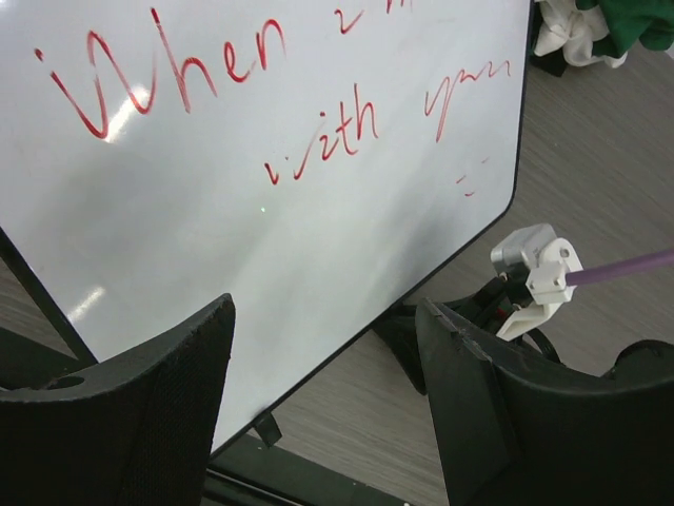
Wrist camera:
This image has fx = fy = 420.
1. Would a 20cm advance of the TCP along its approach vector fall short of the white board at [329, 239]?
Nope.
